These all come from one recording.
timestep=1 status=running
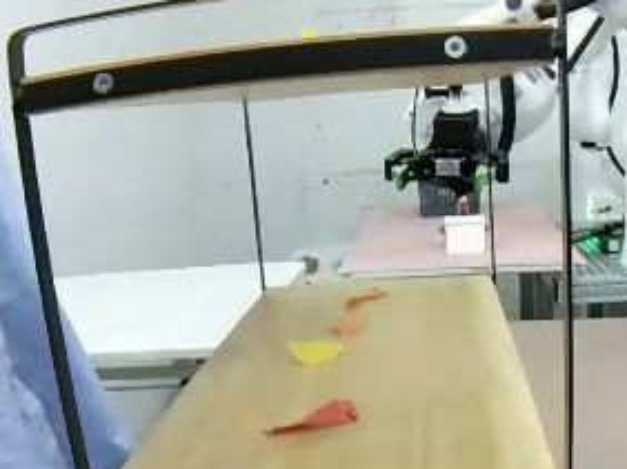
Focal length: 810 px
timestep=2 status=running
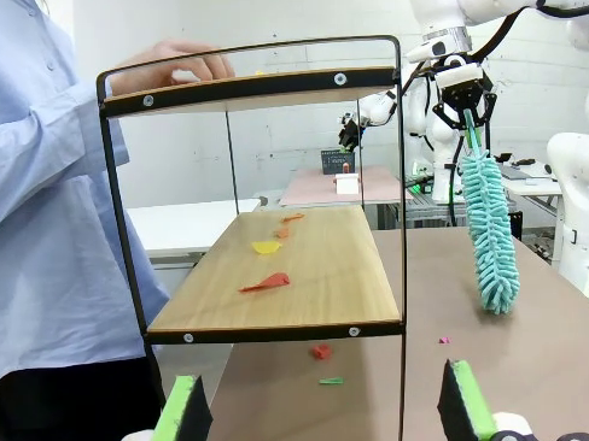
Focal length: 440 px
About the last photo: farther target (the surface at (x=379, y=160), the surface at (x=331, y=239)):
the surface at (x=379, y=160)
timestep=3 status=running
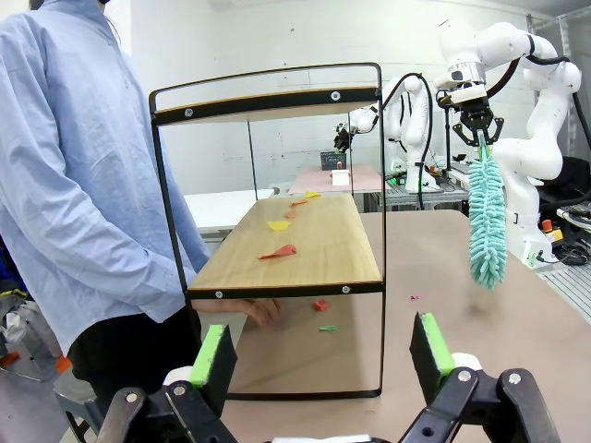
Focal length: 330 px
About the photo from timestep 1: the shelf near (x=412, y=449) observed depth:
35 centimetres
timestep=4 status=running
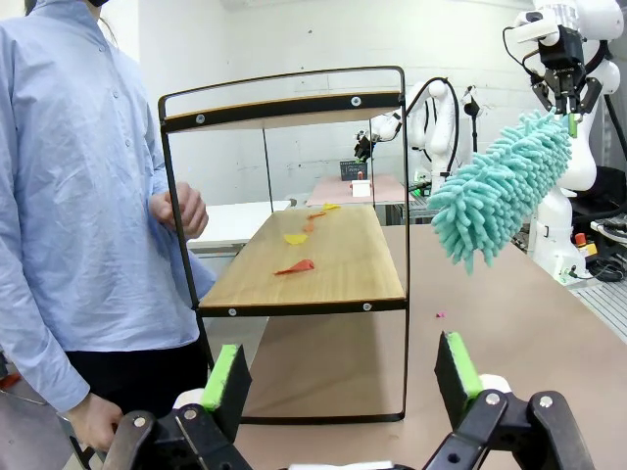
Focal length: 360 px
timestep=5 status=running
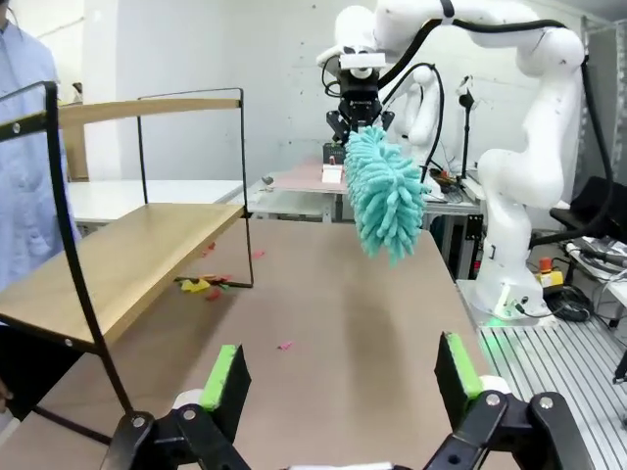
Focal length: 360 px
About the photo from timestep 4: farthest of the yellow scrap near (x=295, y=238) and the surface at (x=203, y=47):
the surface at (x=203, y=47)
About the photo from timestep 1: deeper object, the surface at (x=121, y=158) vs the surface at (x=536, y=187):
the surface at (x=536, y=187)
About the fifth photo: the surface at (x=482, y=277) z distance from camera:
80 centimetres
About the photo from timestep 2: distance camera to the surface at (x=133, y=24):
233 centimetres
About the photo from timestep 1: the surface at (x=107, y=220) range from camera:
270 centimetres
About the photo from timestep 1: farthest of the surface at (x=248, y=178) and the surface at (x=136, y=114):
the surface at (x=248, y=178)
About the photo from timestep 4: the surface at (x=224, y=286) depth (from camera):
37 centimetres
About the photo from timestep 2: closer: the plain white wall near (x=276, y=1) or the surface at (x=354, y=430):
the surface at (x=354, y=430)
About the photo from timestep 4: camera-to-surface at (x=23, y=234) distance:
34 centimetres
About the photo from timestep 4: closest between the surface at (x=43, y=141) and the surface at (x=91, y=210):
the surface at (x=43, y=141)
